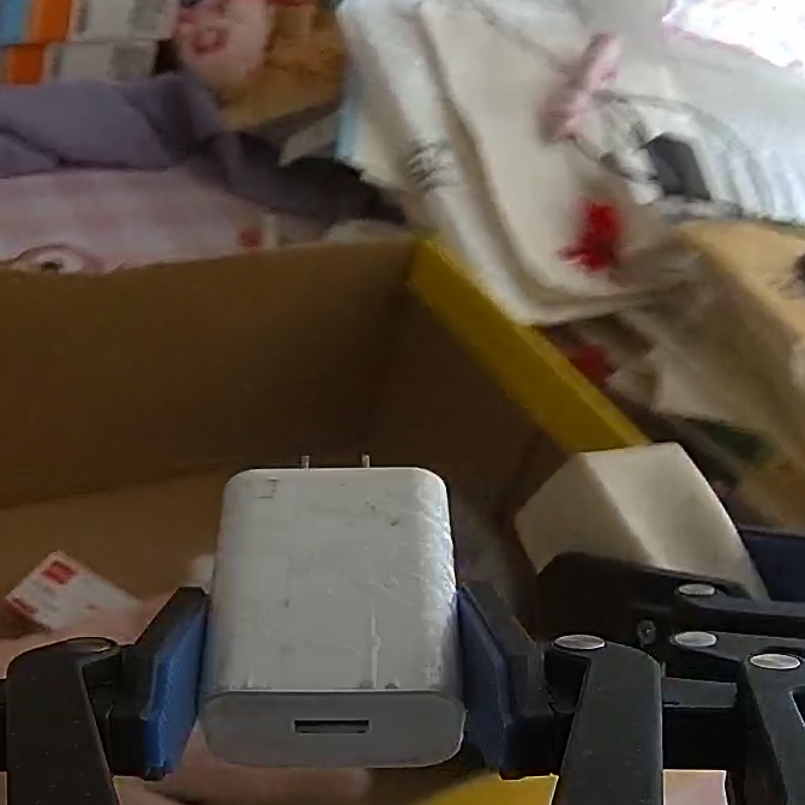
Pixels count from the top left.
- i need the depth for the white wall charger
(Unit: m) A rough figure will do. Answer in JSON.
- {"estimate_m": 0.13}
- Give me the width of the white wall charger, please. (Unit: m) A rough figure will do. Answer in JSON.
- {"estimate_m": 0.04}
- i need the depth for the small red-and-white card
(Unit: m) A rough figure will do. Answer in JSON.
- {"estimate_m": 0.30}
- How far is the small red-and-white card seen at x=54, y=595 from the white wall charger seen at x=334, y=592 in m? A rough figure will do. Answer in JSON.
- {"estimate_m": 0.20}
